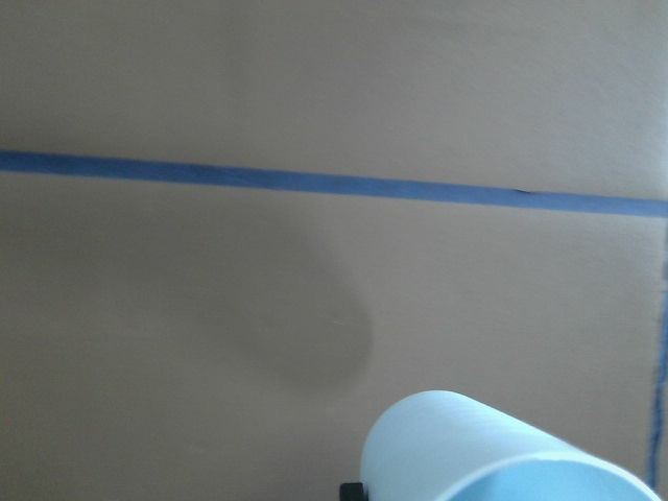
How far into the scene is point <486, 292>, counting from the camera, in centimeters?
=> The z-distance from the camera to point <486, 292> is 26.2 centimeters.
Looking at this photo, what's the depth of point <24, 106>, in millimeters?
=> In camera coordinates, point <24, 106> has a depth of 225 millimeters.
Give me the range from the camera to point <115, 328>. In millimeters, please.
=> Relative to the camera, point <115, 328> sits at a depth of 236 millimeters.
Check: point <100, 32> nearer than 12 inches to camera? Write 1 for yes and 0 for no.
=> 1
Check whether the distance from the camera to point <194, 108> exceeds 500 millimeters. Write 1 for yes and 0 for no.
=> 0
